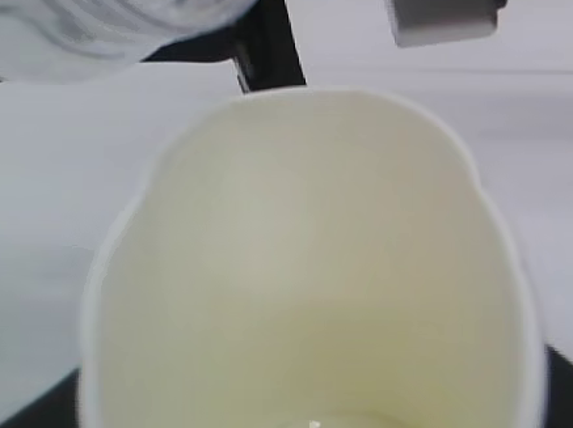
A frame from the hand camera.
Is the spot at (3, 114) nearer to the point the photo was taken from than the spot at (47, 245)?
Answer:
no
distance camera the spot at (176, 114)
Measure in cm. A rough figure will do. Use a full sentence.
Answer:
From where the picture was taken, the spot at (176, 114) is about 42 centimeters away.
Can you tell me whether the spot at (307, 21) or the spot at (72, 304) is closer to the camera? Use a full sentence.
Answer:
Checking the spot at (307, 21) against the spot at (72, 304), the one with less depth is the spot at (72, 304).
depth from camera for the spot at (24, 152)
Measure in cm. A rough figure will do. Use a full sentence.
Answer:
As far as I can tell, the spot at (24, 152) is 41 centimeters from the camera.
Estimate the true distance between the spot at (3, 114) and the spot at (176, 114). Measure in cm. A rough figure will do. Use a full sentence.
Answer:
The distance from the spot at (3, 114) to the spot at (176, 114) is 13 centimeters.
